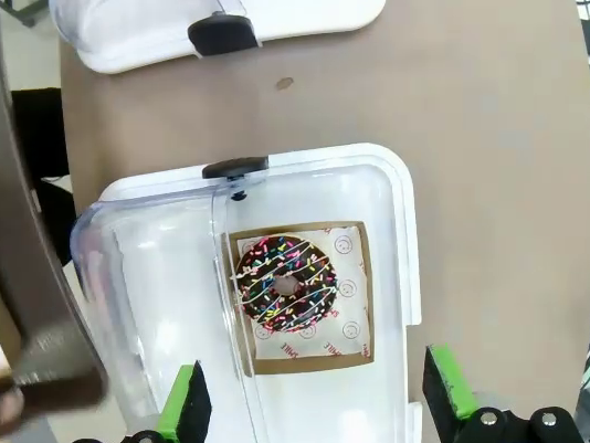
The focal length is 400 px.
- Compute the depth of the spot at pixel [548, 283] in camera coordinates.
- Roughly 0.392 m.
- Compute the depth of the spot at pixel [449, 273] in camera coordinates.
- Roughly 0.391 m.
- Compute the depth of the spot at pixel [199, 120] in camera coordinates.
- Roughly 0.372 m.
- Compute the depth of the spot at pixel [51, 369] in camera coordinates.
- Roughly 0.223 m.
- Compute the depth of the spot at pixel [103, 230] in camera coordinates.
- Roughly 0.368 m.
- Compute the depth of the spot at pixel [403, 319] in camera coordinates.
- Roughly 0.375 m.
